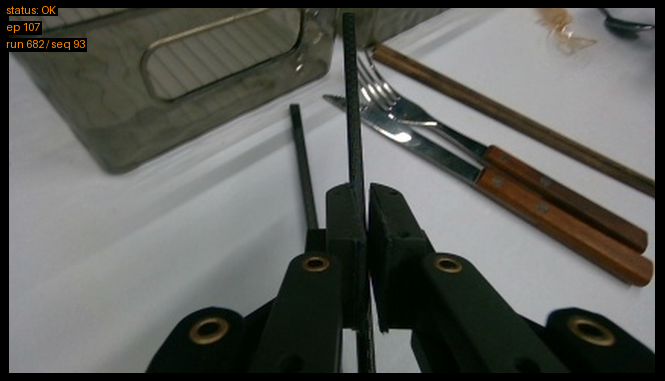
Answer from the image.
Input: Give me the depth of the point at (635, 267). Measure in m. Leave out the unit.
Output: 0.170
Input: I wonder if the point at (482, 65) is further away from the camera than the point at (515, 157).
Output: Yes
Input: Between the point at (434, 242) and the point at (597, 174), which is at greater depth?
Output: point at (597, 174)
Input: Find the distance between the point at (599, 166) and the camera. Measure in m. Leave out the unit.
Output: 0.218
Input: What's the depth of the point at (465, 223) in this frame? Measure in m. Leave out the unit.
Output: 0.182
